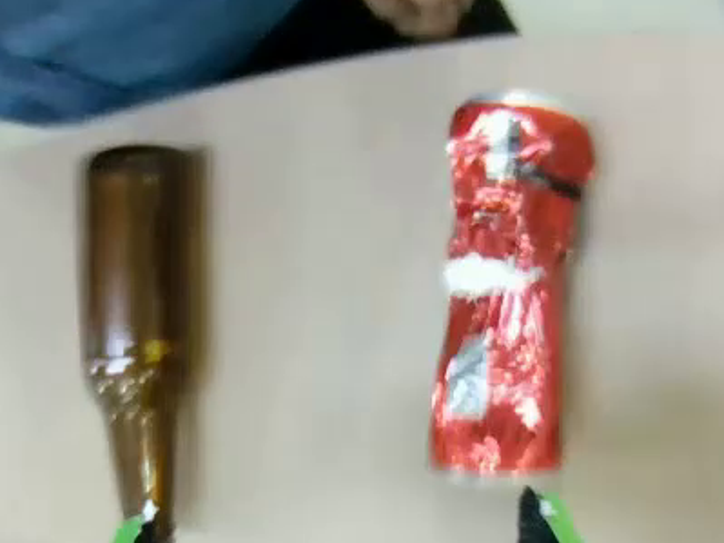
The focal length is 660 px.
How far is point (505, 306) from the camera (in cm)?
21.5
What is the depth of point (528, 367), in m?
0.21
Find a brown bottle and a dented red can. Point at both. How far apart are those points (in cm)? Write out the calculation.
Brown bottle: at (135, 307), depth ~ 29.5 cm
Dented red can: at (503, 291), depth ~ 21.5 cm
Offset across the image ~ 14.5 cm
Depth offset = 29.5 - 21.5 = 8.0 cm
Straight-line distance = sqrt(offset across the image**2 + depth offset**2) = sqrt(14.5**2 + 8.0**2) = 16.6 cm
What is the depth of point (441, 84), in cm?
26.2
